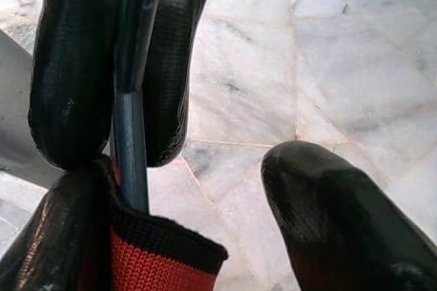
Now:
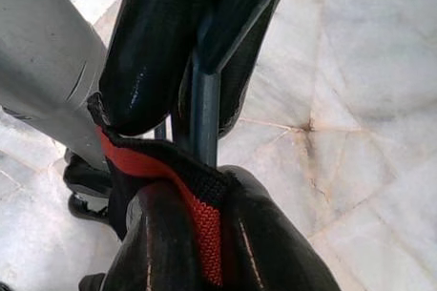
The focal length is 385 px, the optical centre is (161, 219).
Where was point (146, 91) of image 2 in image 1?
moved
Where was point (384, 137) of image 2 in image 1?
[372, 146]
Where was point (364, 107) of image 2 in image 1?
[348, 119]
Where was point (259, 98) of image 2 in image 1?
[243, 121]
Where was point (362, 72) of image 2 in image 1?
[341, 86]
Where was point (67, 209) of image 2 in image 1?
hidden
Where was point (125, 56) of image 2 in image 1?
on the gripper
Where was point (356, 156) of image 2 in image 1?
hidden
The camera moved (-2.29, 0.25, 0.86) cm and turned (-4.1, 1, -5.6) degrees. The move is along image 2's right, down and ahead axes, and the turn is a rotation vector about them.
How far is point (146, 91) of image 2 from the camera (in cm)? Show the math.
In image 1: it moved, so can't triangulate
Depth by eye ≈ 8.6 cm
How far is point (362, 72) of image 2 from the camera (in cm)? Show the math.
In image 1: (341, 86)
Lens distortion: small
Without the rotation = (341, 86) rotated by (4.1, -1, 5.6) degrees = (351, 74)
Disparity in x = 351 - 362 = -11 px
Pixels from centre = 351 - 161 = 190 px
Depth = (focal length · move right - pixels from centre · move ahead) / disparity = (385 · (-2.29) - 190 · 0.86) / (-11) = (-881.65 - 163.4) / (-11) = -1045.05 / (-11) = 95.0 cm
